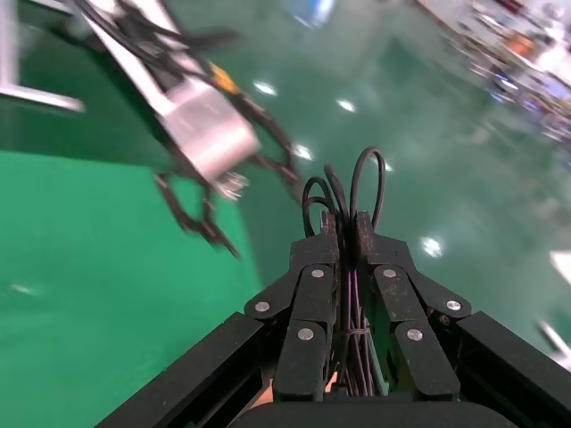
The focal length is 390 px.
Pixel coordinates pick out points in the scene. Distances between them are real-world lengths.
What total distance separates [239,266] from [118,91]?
421 millimetres

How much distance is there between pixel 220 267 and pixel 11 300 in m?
0.24

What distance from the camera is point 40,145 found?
0.58 meters

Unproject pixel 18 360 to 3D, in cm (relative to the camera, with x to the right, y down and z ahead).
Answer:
(-25.6, 14.1, 39.3)

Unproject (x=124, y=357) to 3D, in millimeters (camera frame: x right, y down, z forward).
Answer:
(-173, 155, 433)

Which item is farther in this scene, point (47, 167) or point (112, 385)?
point (47, 167)

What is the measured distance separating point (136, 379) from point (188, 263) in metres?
0.17

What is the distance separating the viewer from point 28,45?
0.72m

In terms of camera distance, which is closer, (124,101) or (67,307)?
(67,307)

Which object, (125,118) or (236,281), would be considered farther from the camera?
(125,118)

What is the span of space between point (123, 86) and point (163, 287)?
446 mm

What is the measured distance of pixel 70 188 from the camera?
0.55m

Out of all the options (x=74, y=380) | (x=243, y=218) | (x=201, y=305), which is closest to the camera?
(x=74, y=380)

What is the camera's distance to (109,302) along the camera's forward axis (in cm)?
46.8

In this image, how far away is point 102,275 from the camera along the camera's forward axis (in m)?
0.49

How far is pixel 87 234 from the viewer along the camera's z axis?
515 millimetres

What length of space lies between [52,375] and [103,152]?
34.5 centimetres

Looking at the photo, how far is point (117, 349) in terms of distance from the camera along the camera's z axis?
17.16 inches

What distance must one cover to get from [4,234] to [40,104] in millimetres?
259

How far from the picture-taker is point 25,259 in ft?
1.52

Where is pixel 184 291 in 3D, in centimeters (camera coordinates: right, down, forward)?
(-13.0, 10.1, 51.8)

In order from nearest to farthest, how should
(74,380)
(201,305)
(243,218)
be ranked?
1. (74,380)
2. (201,305)
3. (243,218)

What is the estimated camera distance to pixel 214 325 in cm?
50.2
